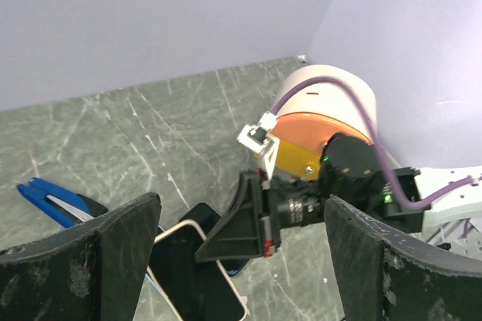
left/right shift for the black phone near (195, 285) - 7.0 centimetres to the left
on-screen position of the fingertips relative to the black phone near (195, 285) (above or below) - above
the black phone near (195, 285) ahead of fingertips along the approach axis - 3.8 centimetres
